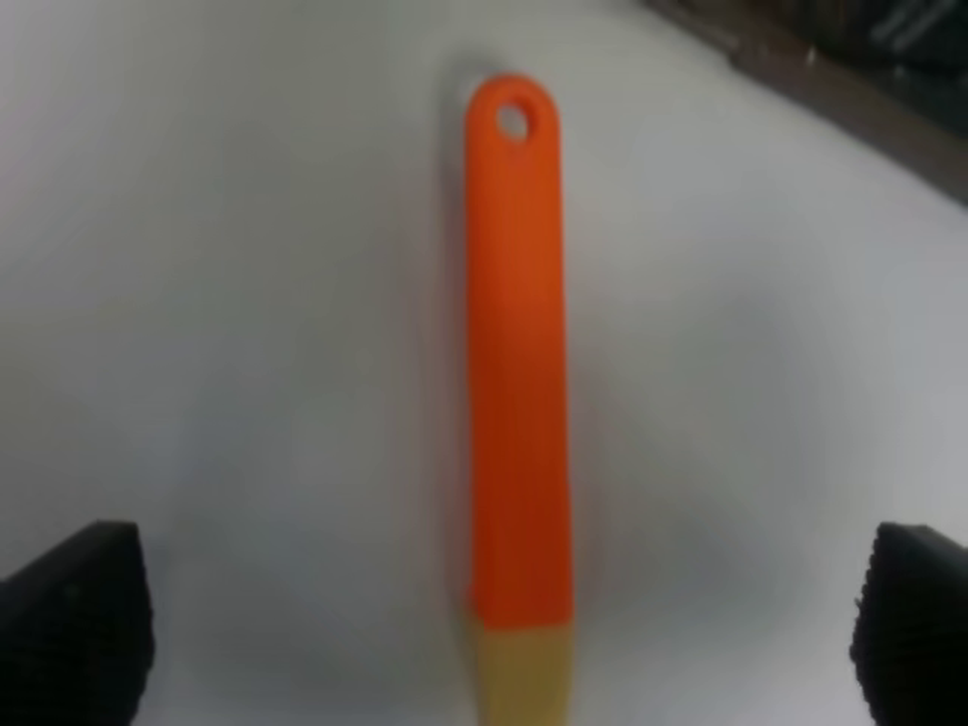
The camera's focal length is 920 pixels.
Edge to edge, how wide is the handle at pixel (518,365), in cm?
1.4 cm
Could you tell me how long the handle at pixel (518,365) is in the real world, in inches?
3.2 in
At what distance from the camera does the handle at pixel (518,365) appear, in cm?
13.3 cm
